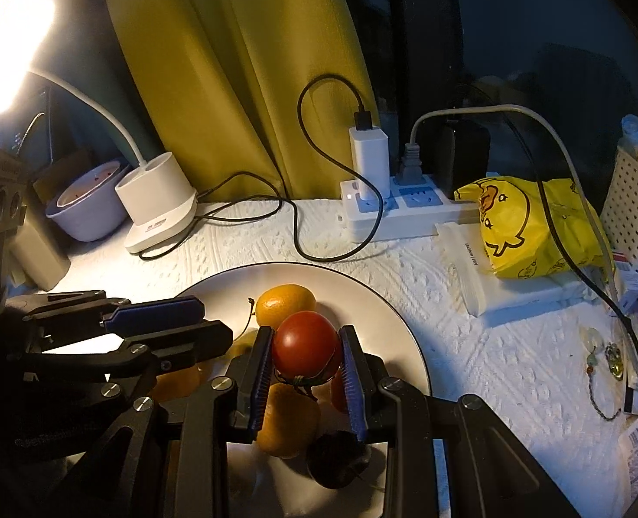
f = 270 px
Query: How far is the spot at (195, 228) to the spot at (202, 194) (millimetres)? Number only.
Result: 53
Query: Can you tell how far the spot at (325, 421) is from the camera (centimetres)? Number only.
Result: 11.8
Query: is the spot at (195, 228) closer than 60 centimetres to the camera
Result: yes
